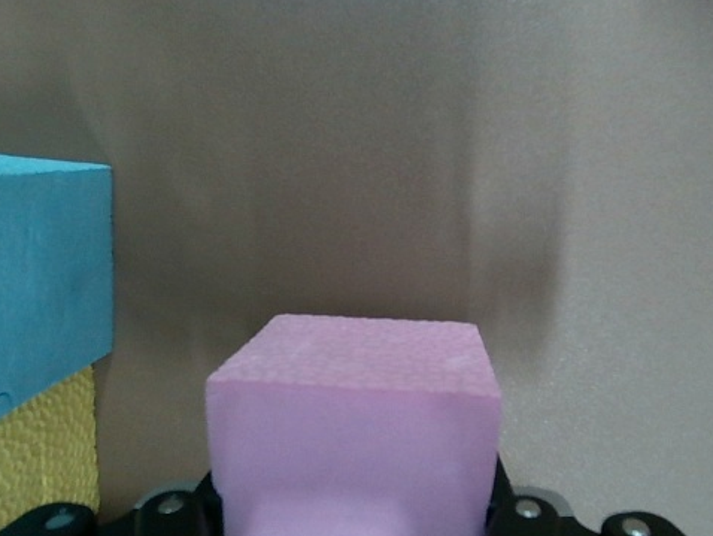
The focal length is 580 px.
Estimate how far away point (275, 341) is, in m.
0.140
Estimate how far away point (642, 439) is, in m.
0.182
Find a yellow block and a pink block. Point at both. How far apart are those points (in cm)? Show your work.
Yellow block: at (29, 460), depth ~ 16.3 cm
Pink block: at (354, 426), depth ~ 11.0 cm
Offset in the image plane ~ 10.1 cm
Depth offset = 16.3 - 11.0 = 5.3 cm
Straight-line distance = sqrt(offset in the image plane**2 + depth offset**2) = sqrt(10.1**2 + 5.3**2) = 11.4 cm
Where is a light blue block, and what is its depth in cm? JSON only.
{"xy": [15, 229], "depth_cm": 14.1}
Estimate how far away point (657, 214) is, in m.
0.169
